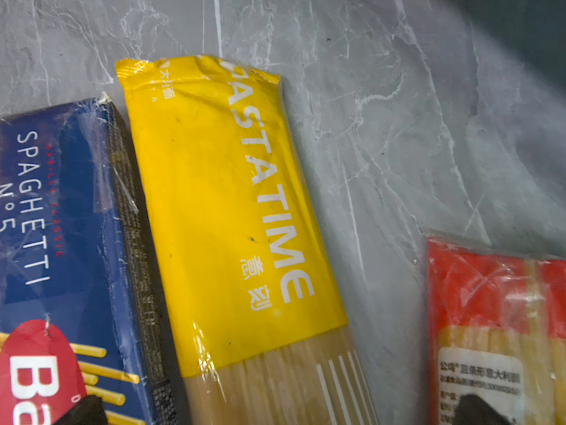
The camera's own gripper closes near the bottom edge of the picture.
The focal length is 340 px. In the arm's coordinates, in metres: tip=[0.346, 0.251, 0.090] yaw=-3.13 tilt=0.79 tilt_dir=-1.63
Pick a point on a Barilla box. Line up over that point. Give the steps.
Barilla box: pixel (41, 216)
Where the gripper would land: (271, 388)
Gap right in the image ~ -0.097 m
Gap up in the image ~ 0.064 m
Image right, in the arm's axes = (cos(yaw), sin(yaw)) = (cos(-3.13), sin(-3.13)) = (-1.000, -0.012)
Image up, in the arm's axes = (-sin(yaw), cos(yaw)) = (0.012, -1.000)
Move = gap right * image right + gap up * image up = -0.097 * (-1.000, -0.012) + 0.064 * (0.012, -1.000) = (0.098, -0.063) m
Target = tip + move = (0.346, 0.251) + (0.098, -0.063) = (0.444, 0.188) m
Distance to move = sqrt(0.098**2 + (-0.063)**2) = 0.117 m
Already lined up (within 0.02 m)? 0.117 >= 0.02, so no
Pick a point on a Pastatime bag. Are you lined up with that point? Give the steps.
Pastatime bag: pixel (226, 196)
Where the gripper would land: (271, 388)
Gap right in the image ~ -0.021 m
Gap up in the image ~ 0.077 m
Image right, in the arm's axes = (cos(yaw), sin(yaw)) = (cos(-3.13), sin(-3.13)) = (-1.000, -0.012)
Image up, in the arm's axes = (-sin(yaw), cos(yaw)) = (0.012, -1.000)
Move = gap right * image right + gap up * image up = -0.021 * (-1.000, -0.012) + 0.077 * (0.012, -1.000) = (0.022, -0.077) m
Target = tip + move = (0.346, 0.251) + (0.022, -0.077) = (0.368, 0.174) m
Distance to move = sqrt(0.022**2 + (-0.077)**2) = 0.080 m
Lined up (within 0.02 m)? 0.080 >= 0.02, so no
